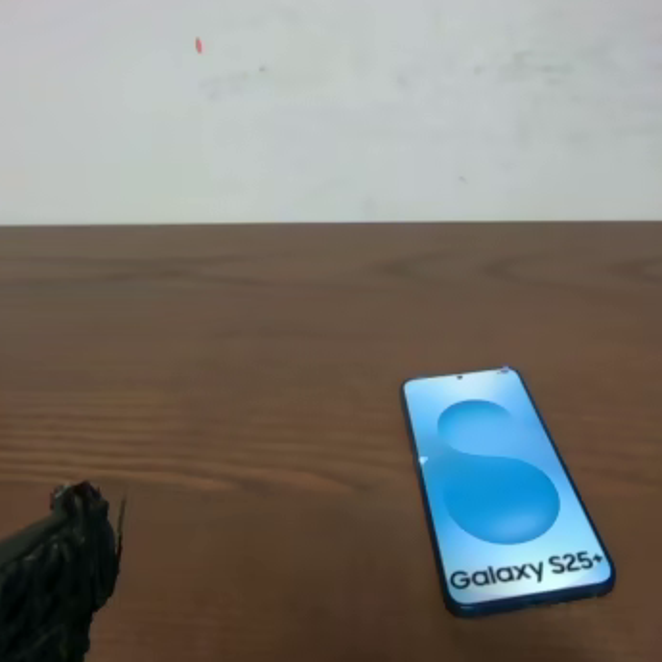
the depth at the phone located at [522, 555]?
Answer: 0.276 metres.
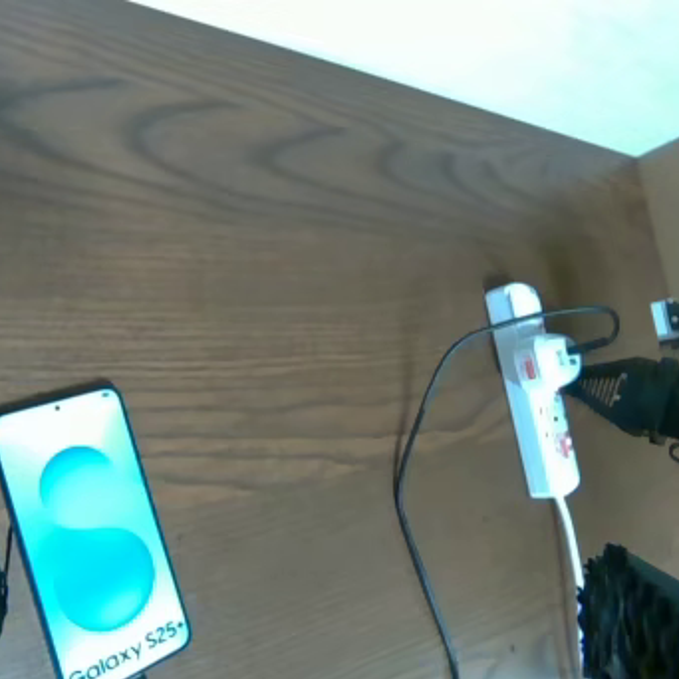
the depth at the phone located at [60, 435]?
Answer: 0.352 metres.
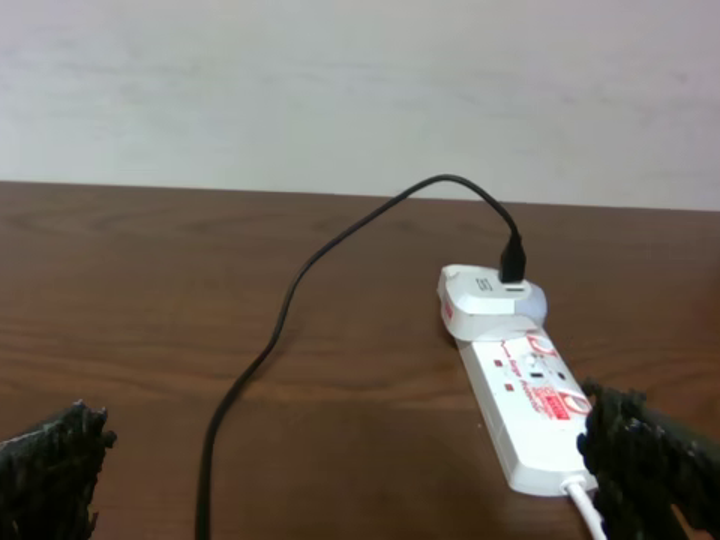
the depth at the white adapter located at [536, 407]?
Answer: 0.291 metres.
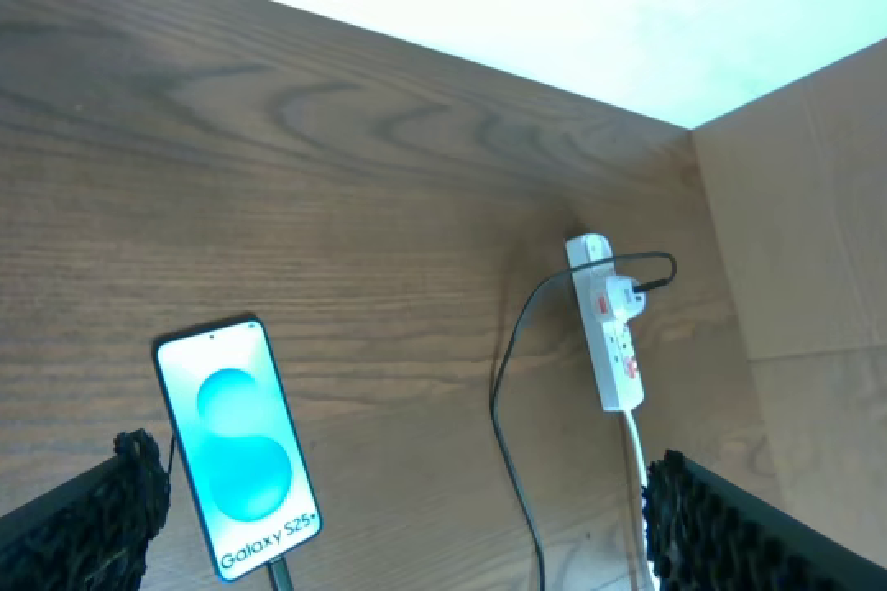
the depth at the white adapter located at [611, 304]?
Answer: 0.572 metres.
